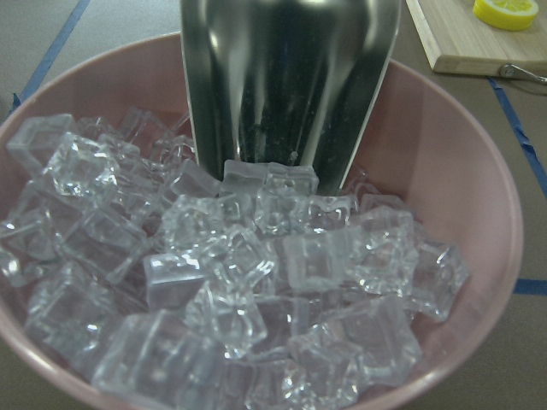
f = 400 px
Q: Say how far the surface at [433, 219] is from the surface at [444, 118]. Use millimetres. Number only.
A: 49
Q: Say the depth of the surface at [444, 118]. Use millimetres. Number only.
A: 190
Q: If I'm looking through this camera, how far away is the surface at [334, 161]? Use millimetres. Number only.
A: 206
Q: the depth at the surface at [168, 37]? Use millimetres. Number only.
A: 196
Q: Work out how far the surface at [442, 160] is from the surface at [441, 179]. Use millimetres. Number only.
A: 10
Q: the surface at [544, 338] or the surface at [442, 160] nearer to camera
A: surface at [442, 160]
Q: Can you tell how far the surface at [441, 179] is from the camera? Use millimetres. Number only.
A: 193
Q: Please report the distance between the lens and the surface at [433, 219]. Use millimetres. Number only.
A: 197
